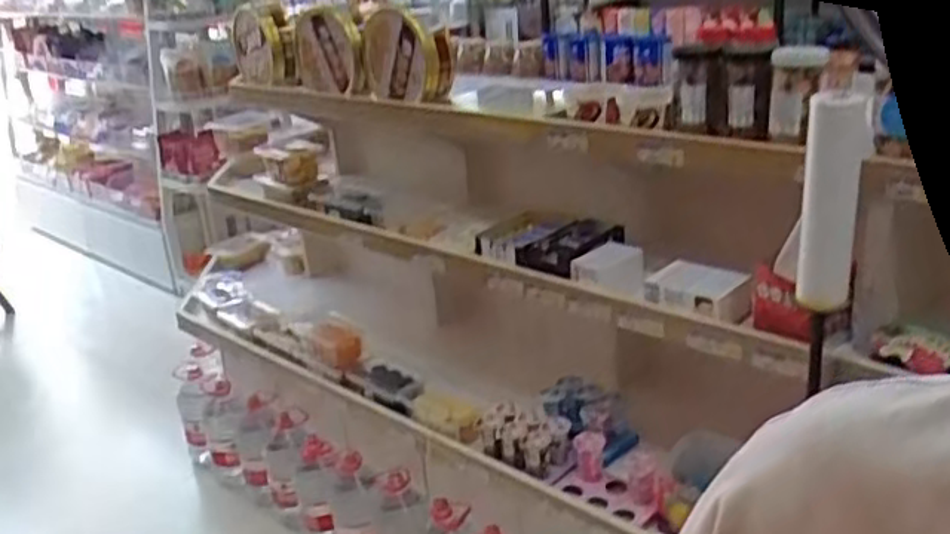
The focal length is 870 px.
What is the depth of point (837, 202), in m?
1.22
